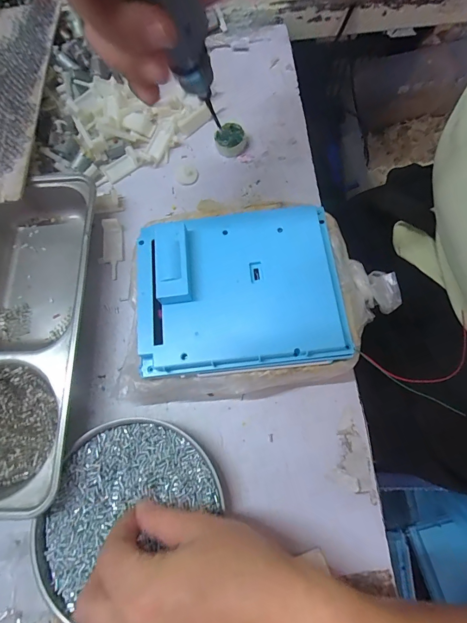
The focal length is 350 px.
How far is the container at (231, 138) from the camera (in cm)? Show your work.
Edges: (230, 122), (230, 158)
Real span ~ 3.8 cm
Span in the image = 158 - 122 = 36 px
Depth = focal length * real span / span in the image = 350 * 3.8 / 36 = 36.9 cm
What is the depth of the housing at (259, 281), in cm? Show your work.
Edges: (136, 296), (343, 296)
Real span ~ 15.8 cm
Span in the image = 343 - 136 = 207 px
Depth = focal length * real span / span in the image = 350 * 15.8 / 207 = 26.7 cm
